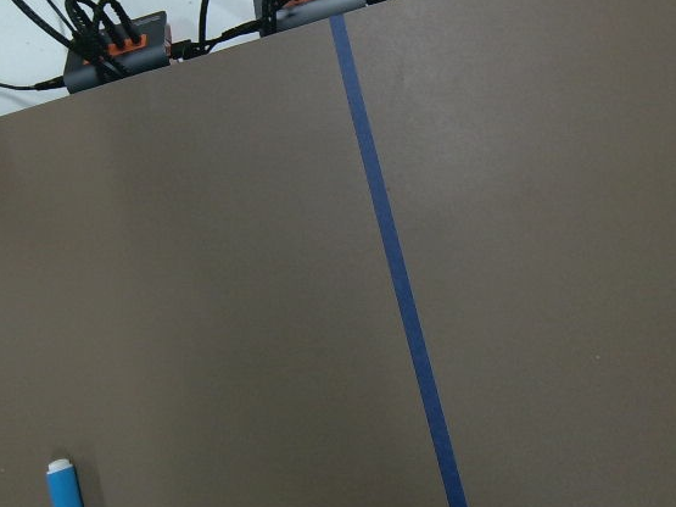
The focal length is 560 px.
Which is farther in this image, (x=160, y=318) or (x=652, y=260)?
(x=160, y=318)

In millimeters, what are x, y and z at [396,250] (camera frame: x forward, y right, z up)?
(354, 37, 2)

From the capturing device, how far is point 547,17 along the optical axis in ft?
1.193

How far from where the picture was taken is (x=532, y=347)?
334mm

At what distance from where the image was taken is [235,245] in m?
0.368

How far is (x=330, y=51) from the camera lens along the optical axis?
380 millimetres

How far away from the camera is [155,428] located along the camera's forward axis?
357mm

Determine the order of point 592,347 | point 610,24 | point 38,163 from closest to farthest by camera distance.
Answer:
point 592,347
point 610,24
point 38,163

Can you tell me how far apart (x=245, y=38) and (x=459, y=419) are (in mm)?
340

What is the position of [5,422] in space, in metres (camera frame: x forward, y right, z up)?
(0.370, -0.216, -0.109)

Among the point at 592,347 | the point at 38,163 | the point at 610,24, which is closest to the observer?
the point at 592,347

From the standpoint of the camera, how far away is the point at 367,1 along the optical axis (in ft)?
1.485

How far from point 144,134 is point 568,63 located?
287 mm

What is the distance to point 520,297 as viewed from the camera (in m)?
0.340

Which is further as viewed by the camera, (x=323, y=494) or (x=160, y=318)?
(x=160, y=318)

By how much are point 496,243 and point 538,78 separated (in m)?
0.112

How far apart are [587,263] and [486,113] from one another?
113 mm

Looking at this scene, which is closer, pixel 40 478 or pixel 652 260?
pixel 652 260

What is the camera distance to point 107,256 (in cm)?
37.8

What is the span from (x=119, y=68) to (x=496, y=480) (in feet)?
1.309

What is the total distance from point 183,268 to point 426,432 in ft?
0.606

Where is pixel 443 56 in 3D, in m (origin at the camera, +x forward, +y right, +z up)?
(0.369, 0.070, 0.131)

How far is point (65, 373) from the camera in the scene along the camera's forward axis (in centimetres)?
37.0
